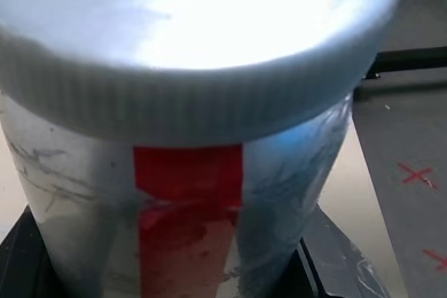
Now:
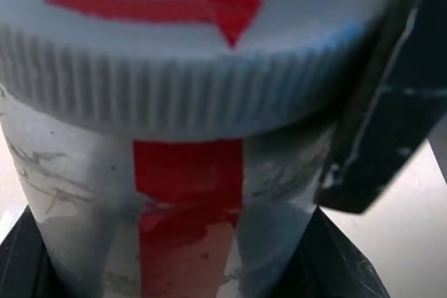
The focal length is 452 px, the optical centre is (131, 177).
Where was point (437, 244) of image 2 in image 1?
[379, 242]
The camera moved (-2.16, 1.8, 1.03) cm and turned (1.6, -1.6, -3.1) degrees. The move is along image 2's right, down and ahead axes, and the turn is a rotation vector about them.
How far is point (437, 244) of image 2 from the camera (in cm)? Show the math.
Match in image 1: (379, 242)
Lens distortion: small
Without the rotation = (379, 242) rotated by (-1.6, 1.6, 3.1) degrees = (393, 270)
Parallax in x = 393 - 437 = -44 px
Pixels from centre = 393 - 131 = 262 px
Depth = (focal length * move right - pixels from centre * move ahead) / parallax = (452 * (-2.16) - 262 * 1.03) / (-44) = (-976.32 - 269.86) / (-44) = -1246.18 / (-44) = 28.3 cm
